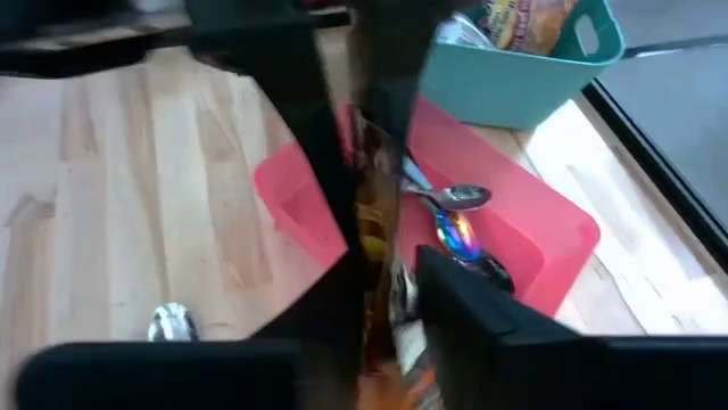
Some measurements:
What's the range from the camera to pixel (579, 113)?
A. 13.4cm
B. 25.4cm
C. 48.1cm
C
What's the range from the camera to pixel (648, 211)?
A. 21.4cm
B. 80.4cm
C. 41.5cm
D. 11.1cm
C
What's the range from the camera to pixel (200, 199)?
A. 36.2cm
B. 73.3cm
A
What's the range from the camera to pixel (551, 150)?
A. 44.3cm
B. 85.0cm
A
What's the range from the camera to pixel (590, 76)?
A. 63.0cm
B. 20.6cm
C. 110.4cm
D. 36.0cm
D
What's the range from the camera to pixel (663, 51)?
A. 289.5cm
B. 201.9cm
B
